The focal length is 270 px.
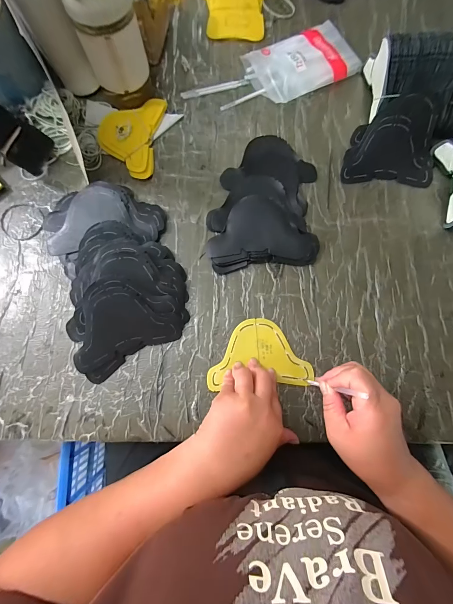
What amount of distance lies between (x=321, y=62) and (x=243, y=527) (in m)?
0.620

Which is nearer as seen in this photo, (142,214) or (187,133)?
(142,214)

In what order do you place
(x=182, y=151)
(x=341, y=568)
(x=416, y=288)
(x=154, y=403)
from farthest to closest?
(x=182, y=151) > (x=416, y=288) > (x=154, y=403) > (x=341, y=568)

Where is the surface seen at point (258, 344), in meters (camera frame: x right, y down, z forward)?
(0.043, 0.056, 0.364)

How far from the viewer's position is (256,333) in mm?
367

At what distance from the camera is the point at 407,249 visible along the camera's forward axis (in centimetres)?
39.6

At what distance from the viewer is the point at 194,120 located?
441 millimetres

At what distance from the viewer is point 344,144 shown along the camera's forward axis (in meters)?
0.432

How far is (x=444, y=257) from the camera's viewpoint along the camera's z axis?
0.393 metres

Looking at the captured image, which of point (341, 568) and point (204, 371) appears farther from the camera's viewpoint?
point (204, 371)

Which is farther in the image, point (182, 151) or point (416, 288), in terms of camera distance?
point (182, 151)

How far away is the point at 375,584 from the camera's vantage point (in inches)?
7.14

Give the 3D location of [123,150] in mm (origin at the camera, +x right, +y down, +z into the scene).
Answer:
(-157, -231, 417)

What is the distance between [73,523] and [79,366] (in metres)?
0.161

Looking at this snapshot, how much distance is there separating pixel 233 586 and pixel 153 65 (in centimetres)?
65.4

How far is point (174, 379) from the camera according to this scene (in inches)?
13.99

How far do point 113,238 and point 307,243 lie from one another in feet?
0.865

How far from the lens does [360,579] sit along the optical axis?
0.182 m

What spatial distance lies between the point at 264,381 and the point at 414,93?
1.475 feet

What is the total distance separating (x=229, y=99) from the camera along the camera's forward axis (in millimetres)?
447

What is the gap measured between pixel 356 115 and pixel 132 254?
0.422 metres

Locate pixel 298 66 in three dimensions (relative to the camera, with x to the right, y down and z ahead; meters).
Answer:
(0.114, -0.373, 0.434)

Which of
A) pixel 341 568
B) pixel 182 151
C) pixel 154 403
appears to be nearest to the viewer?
pixel 341 568
